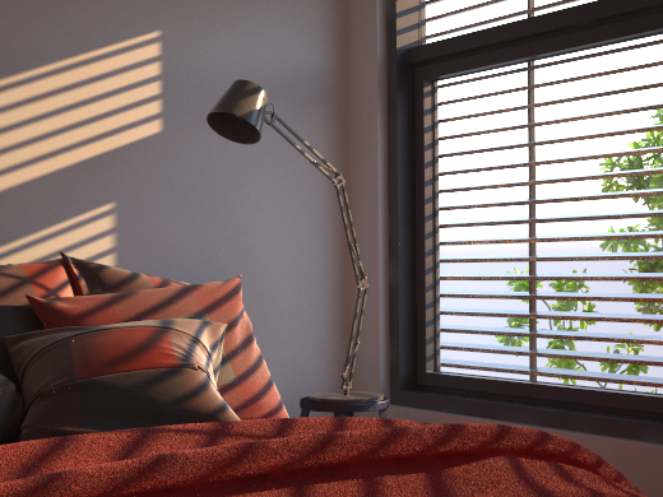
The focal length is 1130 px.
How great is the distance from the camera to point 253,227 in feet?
14.6

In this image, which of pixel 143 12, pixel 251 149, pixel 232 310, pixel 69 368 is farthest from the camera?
pixel 251 149

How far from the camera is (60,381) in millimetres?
2991

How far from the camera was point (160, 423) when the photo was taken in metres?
2.95

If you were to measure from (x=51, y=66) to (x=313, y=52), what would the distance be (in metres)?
1.14

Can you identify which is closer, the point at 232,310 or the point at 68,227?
the point at 232,310

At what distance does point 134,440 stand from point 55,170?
6.15 ft

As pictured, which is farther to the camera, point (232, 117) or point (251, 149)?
point (251, 149)

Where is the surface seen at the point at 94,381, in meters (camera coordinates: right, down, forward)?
(-0.63, 0.35, 2.97)

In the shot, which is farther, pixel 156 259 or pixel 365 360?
pixel 365 360

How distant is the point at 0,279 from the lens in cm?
353

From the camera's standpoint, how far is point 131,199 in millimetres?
4147

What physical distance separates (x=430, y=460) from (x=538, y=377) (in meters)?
1.75

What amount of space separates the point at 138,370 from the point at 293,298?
1598 millimetres

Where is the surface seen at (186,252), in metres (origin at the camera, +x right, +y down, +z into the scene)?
(-0.55, 0.02, 4.28)

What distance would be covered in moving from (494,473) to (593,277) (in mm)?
1690

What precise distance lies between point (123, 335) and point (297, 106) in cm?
171

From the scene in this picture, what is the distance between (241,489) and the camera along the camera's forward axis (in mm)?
2126

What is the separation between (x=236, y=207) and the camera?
441 cm

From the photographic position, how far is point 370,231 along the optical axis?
463 centimetres

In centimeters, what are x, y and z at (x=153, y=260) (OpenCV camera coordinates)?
(-66, 5, 419)

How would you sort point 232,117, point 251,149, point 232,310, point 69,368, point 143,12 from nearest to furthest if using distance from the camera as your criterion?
point 69,368 < point 232,310 < point 232,117 < point 143,12 < point 251,149

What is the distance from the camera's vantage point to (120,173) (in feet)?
13.5
